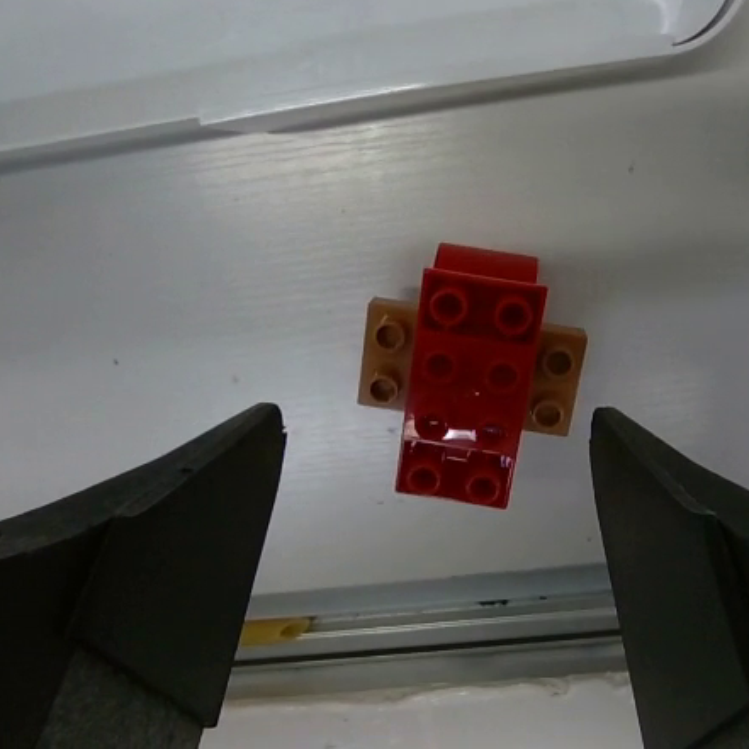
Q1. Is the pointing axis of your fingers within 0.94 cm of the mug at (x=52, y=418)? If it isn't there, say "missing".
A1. missing

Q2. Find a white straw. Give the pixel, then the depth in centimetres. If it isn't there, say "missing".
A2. missing

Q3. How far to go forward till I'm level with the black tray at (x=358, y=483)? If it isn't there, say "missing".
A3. missing

Q4. Where in the image do you see the white tray, and how far from the camera (in centimetres)? If it isn't there, say "missing".
A4. (x=411, y=95), 19.8 cm

